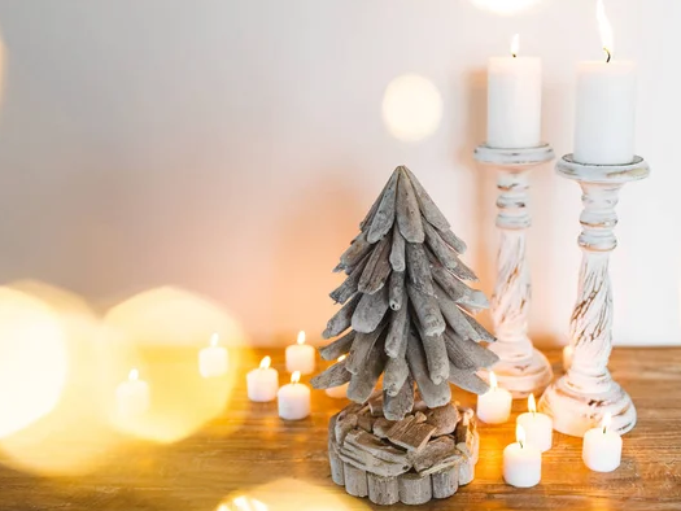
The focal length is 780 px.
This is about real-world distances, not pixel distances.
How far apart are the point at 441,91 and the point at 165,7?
473mm

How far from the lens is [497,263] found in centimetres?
122

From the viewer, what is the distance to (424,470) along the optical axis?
0.93 m

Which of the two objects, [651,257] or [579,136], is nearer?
[579,136]

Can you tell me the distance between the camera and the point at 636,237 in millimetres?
1303

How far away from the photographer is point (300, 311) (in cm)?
139

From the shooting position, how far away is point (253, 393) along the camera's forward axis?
1.21 metres

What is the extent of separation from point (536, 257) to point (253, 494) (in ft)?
2.12

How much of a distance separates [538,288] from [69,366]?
0.82 metres

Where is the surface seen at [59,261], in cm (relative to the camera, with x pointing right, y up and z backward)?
(-51, -1, -140)

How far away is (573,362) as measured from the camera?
1122 millimetres

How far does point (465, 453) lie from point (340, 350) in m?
0.21

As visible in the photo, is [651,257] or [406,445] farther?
[651,257]

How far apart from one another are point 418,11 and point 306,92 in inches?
8.7

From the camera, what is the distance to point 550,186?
129 cm

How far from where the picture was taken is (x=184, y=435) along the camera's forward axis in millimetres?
1111

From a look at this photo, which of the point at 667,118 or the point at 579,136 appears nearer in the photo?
the point at 579,136

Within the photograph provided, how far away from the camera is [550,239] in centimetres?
132

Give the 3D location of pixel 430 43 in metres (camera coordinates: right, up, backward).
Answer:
(0.14, 0.34, -1.25)

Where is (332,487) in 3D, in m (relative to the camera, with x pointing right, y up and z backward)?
(-0.01, -0.29, -0.98)

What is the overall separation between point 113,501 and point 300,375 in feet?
1.31
